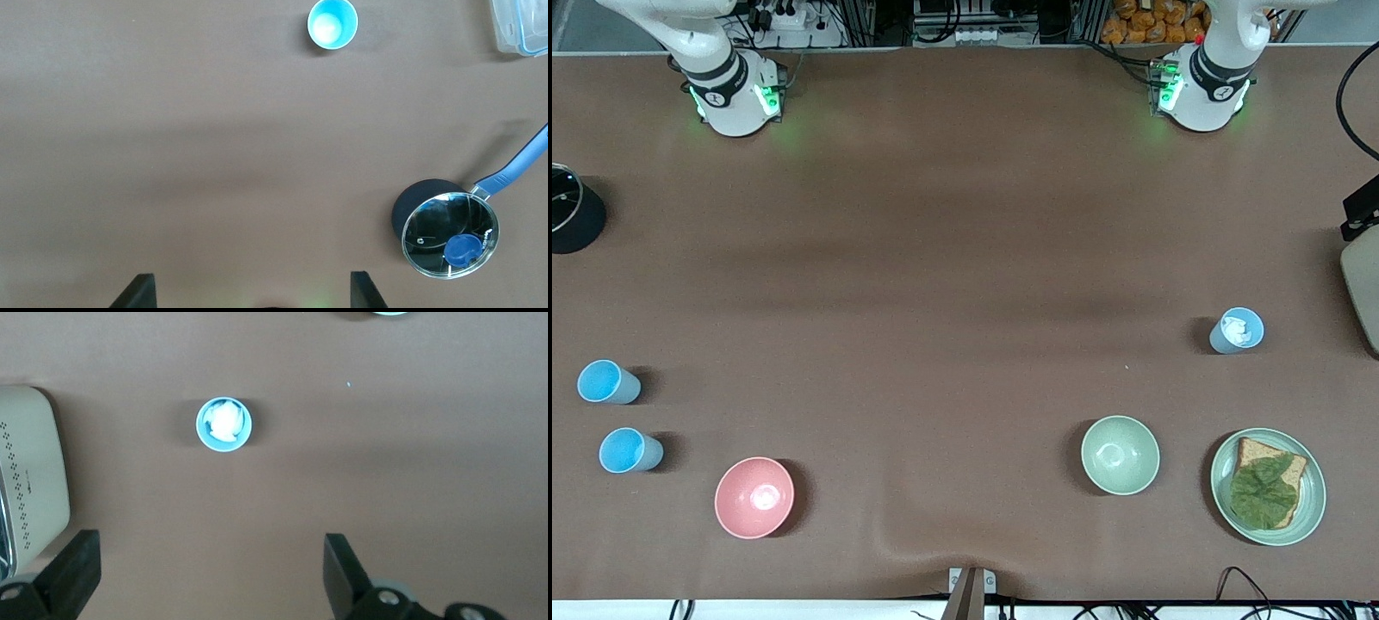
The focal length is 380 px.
Moving straight along its axis, the tool tip reaches the level of the grey-blue cup located at (224, 423) after 0.418 m.
